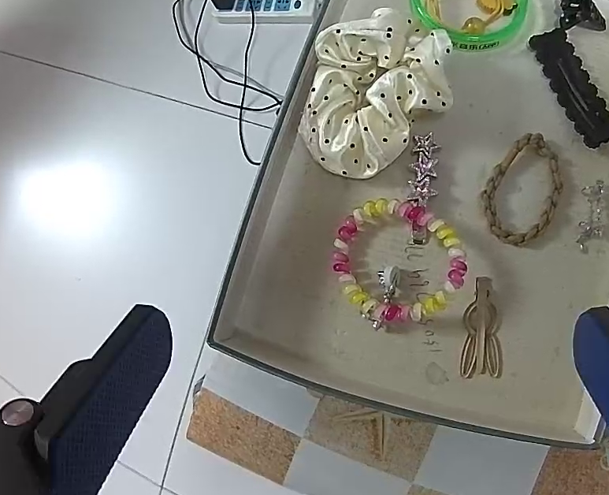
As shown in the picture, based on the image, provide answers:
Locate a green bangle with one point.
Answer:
[473, 2]

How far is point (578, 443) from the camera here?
0.682ft

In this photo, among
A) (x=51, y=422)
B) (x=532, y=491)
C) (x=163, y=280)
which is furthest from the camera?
(x=163, y=280)

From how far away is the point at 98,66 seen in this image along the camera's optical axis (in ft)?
3.42

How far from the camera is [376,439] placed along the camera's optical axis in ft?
0.85

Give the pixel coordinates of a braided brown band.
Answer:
[522,191]

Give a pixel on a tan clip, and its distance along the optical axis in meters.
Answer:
[481,333], 0.255 meters

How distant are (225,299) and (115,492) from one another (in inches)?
36.04

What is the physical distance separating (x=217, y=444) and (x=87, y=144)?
930mm

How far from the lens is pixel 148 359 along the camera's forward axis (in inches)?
4.07

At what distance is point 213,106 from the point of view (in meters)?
0.96

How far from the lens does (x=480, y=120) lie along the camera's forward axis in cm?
26.8

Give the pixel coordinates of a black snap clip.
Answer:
(576, 89)

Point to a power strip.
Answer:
(265, 8)

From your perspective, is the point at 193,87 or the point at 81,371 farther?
the point at 193,87

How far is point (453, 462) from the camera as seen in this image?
24.9 centimetres

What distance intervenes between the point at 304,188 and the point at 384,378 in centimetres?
11.9

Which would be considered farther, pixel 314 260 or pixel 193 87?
pixel 193 87

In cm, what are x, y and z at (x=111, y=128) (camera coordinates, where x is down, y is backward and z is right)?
(-25.1, -101.3, -44.1)

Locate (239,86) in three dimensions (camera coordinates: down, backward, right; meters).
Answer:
(-0.326, -0.955, -0.138)

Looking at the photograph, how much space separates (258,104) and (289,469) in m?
0.80

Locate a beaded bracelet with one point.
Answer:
(399, 262)

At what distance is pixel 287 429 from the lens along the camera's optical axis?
0.889 ft
